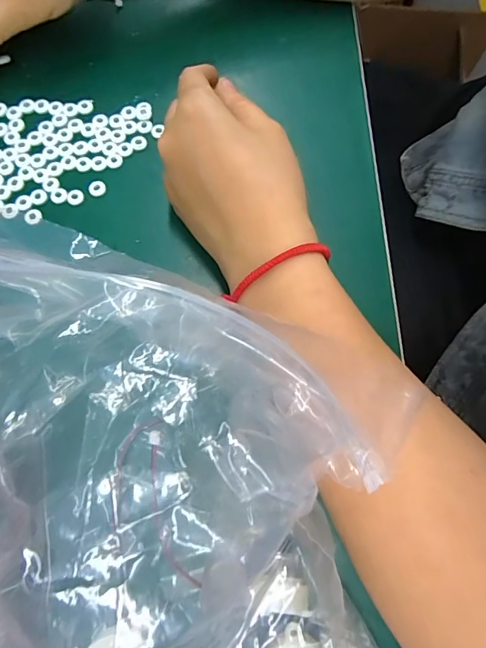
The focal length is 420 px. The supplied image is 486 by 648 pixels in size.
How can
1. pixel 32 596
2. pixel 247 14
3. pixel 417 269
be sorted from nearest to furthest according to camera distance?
pixel 32 596 → pixel 247 14 → pixel 417 269

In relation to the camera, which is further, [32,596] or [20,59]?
[20,59]

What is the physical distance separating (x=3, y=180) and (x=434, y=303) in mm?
382

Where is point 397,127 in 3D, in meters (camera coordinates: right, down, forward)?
(0.173, -0.220, 0.463)

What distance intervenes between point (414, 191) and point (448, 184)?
0.309 feet

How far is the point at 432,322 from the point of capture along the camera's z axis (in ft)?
1.335

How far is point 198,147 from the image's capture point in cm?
21.8

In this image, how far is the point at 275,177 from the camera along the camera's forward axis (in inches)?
8.50

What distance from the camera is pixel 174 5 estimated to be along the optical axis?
321mm

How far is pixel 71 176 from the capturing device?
0.915 feet

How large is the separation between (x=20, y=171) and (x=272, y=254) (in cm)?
19.0

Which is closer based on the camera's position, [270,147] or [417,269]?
[270,147]

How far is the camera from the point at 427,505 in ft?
0.574

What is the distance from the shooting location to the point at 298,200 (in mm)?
215

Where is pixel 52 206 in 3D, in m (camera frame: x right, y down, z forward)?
(-0.126, -0.078, 0.274)

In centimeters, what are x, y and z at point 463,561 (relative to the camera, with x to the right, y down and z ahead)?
(8.8, 9.5, 16.9)

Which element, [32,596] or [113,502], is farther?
[113,502]

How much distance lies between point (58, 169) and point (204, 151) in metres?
0.122

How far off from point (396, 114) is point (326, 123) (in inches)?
8.91

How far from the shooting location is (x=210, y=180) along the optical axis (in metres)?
0.216

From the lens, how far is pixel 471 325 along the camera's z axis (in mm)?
293

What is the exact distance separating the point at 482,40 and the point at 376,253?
2.854 ft

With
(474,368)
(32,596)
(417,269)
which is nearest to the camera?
(32,596)
